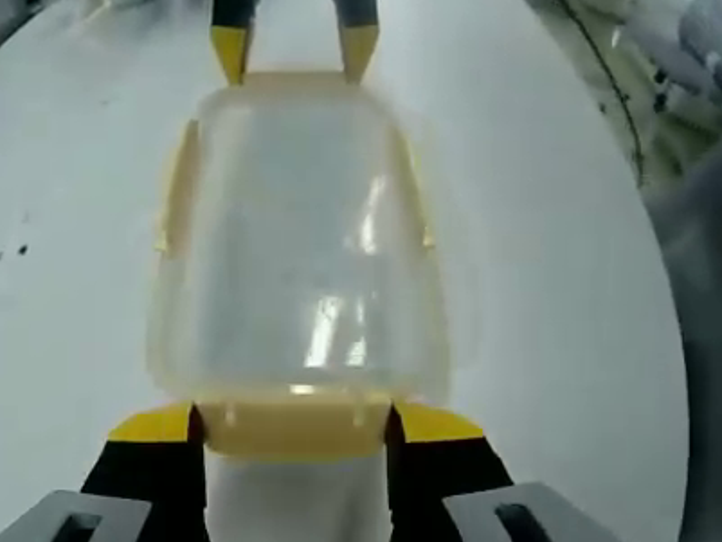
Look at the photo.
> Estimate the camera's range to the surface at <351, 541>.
17.5 cm
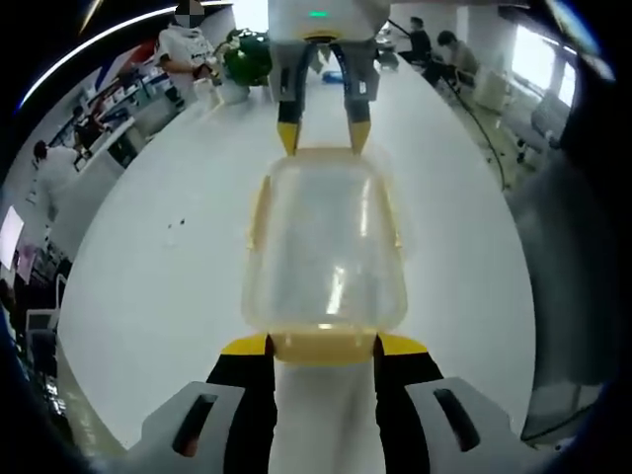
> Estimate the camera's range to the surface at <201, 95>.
59.4 cm
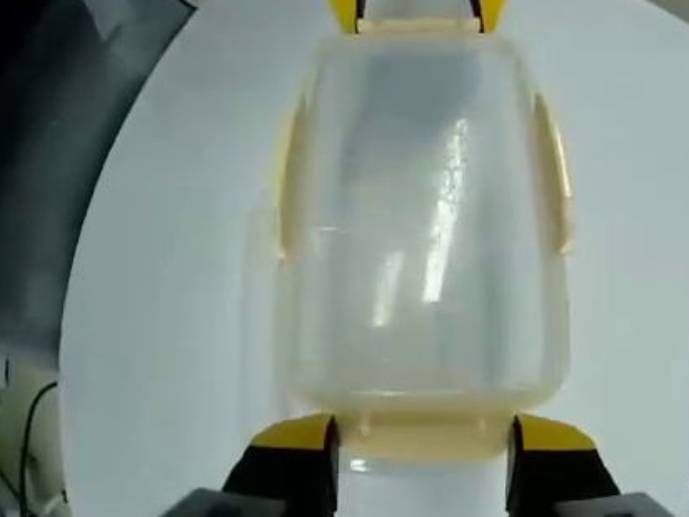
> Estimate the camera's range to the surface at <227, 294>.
23.6 cm
